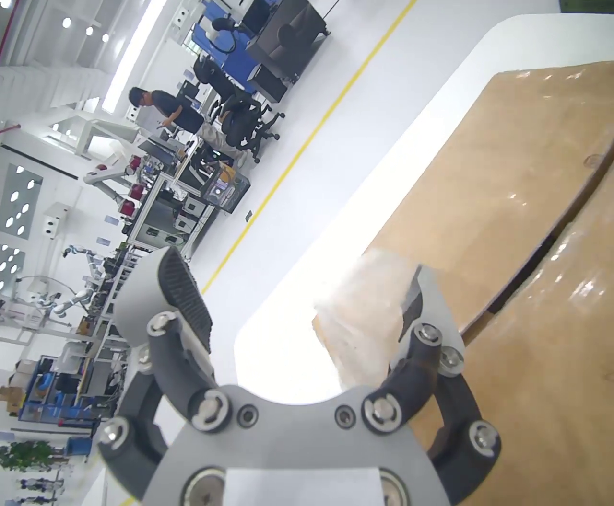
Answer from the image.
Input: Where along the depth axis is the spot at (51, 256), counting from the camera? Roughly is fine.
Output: About 4.9 m.
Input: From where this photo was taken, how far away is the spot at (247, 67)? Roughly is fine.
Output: Maybe 3.4 m.
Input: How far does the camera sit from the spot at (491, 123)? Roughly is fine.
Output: 0.2 m or so.
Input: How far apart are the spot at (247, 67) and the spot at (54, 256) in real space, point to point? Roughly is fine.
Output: It comes to 5.9 m.
